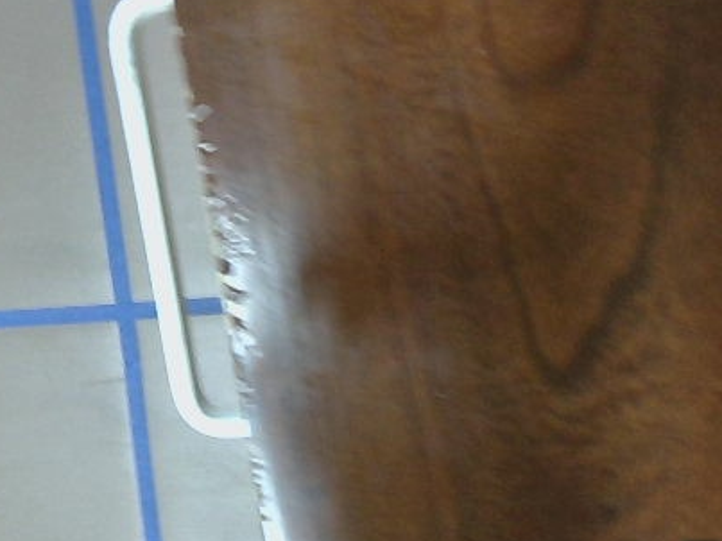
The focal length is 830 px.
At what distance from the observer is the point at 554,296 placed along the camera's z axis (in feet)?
0.827

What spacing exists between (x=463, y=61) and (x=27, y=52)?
303 millimetres

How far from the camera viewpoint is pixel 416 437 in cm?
25.9

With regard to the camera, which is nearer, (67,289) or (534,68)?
(534,68)

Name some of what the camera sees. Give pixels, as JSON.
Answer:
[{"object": "white handle", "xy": [156, 192]}]

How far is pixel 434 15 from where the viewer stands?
0.786ft

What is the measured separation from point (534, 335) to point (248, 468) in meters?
0.277

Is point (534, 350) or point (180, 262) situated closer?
point (534, 350)

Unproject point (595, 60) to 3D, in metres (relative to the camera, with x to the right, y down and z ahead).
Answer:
(0.068, -0.061, 0.241)

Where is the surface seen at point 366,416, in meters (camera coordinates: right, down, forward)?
(0.002, 0.045, 0.258)

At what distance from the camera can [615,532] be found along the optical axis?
264mm

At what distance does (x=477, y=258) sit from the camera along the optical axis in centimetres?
25.0

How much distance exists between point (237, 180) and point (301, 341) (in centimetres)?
5.2

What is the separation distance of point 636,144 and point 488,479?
112 millimetres

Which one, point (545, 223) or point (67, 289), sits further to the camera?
point (67, 289)

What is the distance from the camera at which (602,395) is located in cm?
25.7

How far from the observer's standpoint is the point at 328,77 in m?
0.242

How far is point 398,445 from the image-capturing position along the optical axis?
259mm
